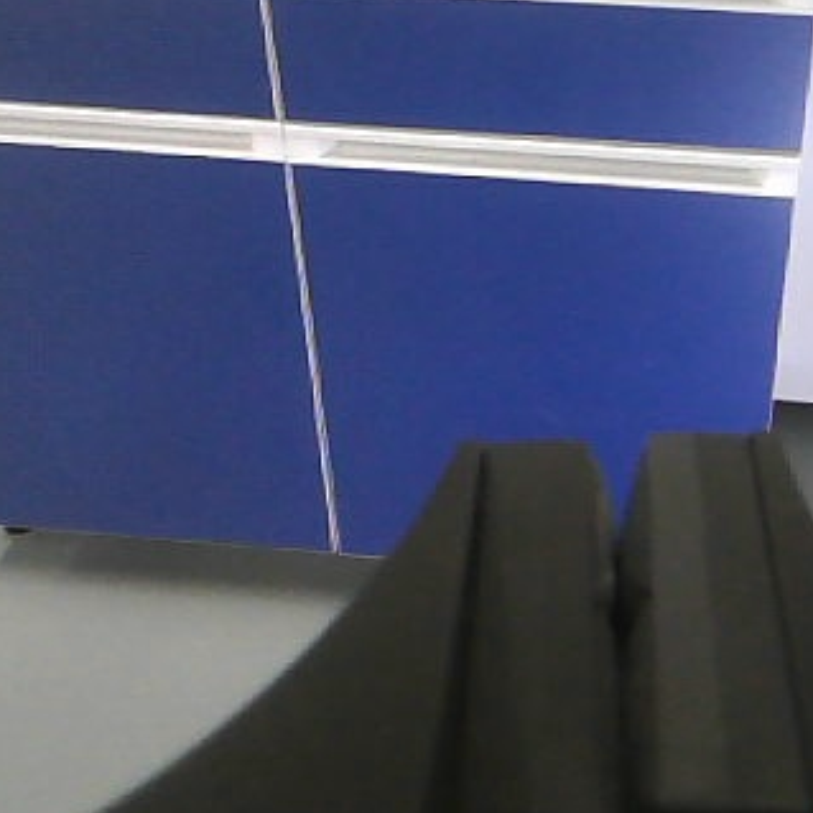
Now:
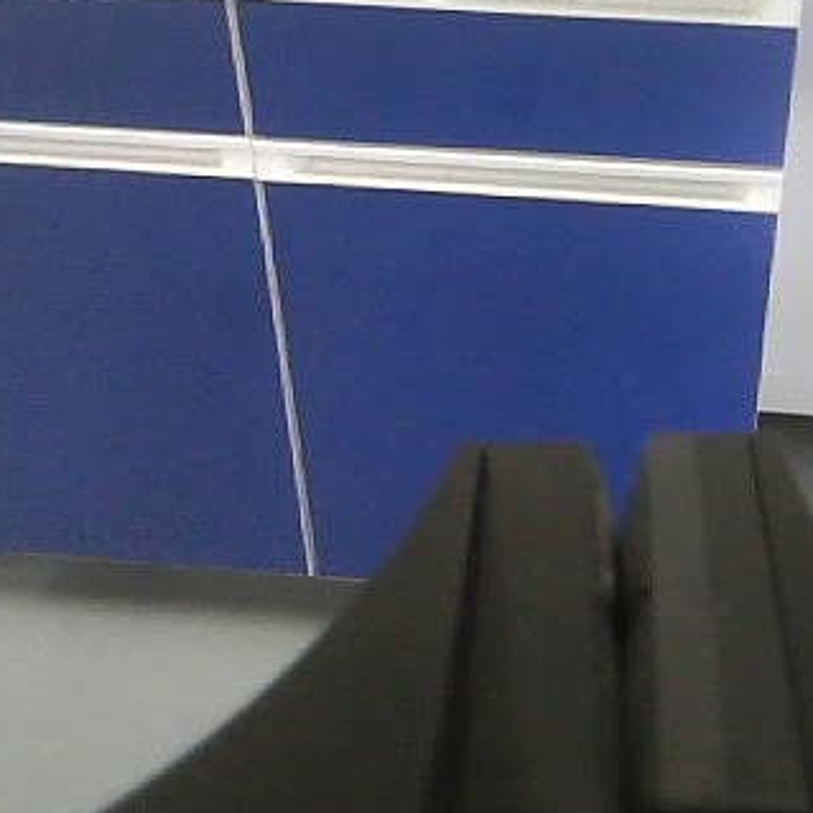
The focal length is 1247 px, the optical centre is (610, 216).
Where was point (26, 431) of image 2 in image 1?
[57, 410]
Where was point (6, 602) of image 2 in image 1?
[34, 579]
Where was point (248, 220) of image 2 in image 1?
[276, 202]
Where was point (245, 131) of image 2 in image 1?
[276, 115]
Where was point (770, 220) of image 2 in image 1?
[788, 205]
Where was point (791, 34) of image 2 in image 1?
[809, 22]
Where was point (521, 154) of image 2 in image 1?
[542, 139]
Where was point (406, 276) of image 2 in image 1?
[429, 259]
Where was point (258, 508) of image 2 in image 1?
[282, 487]
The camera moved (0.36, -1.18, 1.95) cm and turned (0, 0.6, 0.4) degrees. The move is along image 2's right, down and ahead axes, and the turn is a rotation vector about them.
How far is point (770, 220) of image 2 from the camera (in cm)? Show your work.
Match in image 1: (788, 205)
Lens distortion: small
With the camera's turn undone = (788, 205) rotated by (0, -0.6, -0.4) degrees = (775, 204)
Parallax in y = 204 - 220 = -16 px
Pixels from centre = 204 - 216 = -12 px
Depth = (focal length × move down - pixels from centre × move ahead) / parallax = (1247 × (-1.18) - (-12) × 1.95) / (-16) = (-1471.46 - (-23.4)) / (-16) = -1448.06 / (-16) = 90.5 cm
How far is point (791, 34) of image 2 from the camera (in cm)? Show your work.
Match in image 1: (809, 22)
Lens distortion: small
With the camera's turn undone = (809, 22) rotated by (0, -0.6, -0.4) degrees = (794, 21)
Parallax in y = 21 - 34 = -13 px
Pixels from centre = 21 - 216 = -195 px
Depth = (focal length × move down - pixels from centre × move ahead) / parallax = (1247 × (-1.18) - (-195) × 1.95) / (-13) = (-1471.46 - (-380.25)) / (-13) = -1091.21 / (-13) = 83.9 cm
